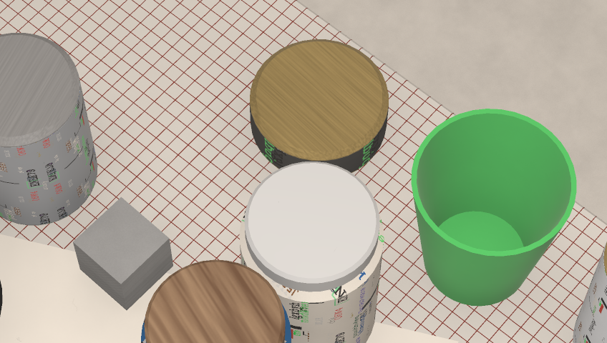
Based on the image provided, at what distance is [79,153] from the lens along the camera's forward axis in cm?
101.4

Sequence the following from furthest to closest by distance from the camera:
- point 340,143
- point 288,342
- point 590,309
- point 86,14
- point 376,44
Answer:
point 376,44 → point 86,14 → point 340,143 → point 590,309 → point 288,342

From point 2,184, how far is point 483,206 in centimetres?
28.7

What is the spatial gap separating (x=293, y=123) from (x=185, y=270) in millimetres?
183

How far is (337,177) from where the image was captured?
93.0cm

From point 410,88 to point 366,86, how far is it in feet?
0.162

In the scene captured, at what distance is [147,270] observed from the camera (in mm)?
1018

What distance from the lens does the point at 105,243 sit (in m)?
1.010

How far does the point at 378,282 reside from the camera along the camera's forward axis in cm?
96.6

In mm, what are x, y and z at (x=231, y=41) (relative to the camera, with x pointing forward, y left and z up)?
(1120, 46, 84)

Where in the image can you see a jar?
(317, 249)

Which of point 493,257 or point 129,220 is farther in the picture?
point 129,220

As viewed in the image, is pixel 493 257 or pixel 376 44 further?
pixel 376 44

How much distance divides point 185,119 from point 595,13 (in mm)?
988

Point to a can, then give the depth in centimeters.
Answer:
(318, 106), 105.8 centimeters

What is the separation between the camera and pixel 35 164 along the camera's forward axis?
3.239 feet

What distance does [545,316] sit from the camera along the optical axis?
3.394ft

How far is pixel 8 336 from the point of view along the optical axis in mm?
1026

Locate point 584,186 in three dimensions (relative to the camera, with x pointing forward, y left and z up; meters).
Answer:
(1.882, -0.303, -0.017)
